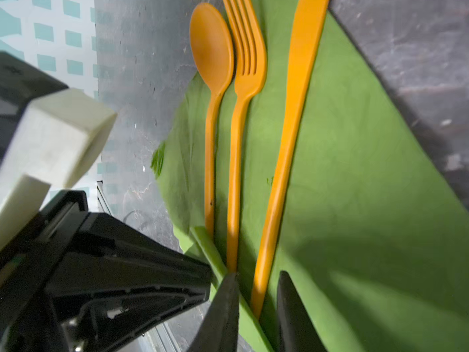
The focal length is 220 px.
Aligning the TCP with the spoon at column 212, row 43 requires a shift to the left.
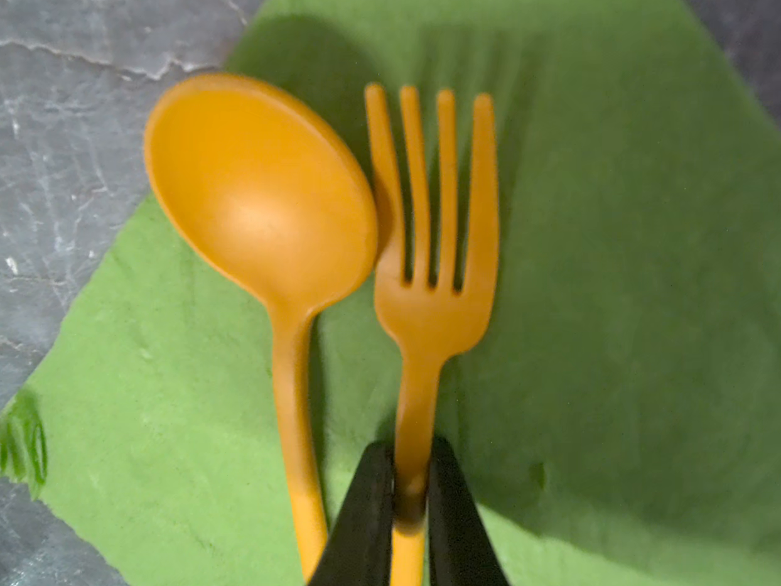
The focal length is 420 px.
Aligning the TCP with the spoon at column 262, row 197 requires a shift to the left.
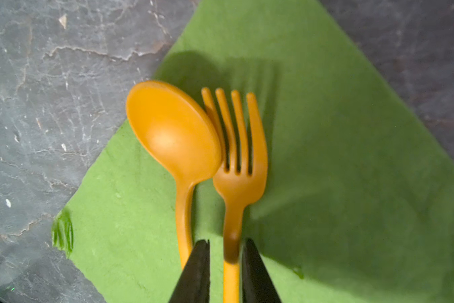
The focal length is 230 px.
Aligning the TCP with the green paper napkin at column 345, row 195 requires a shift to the right.
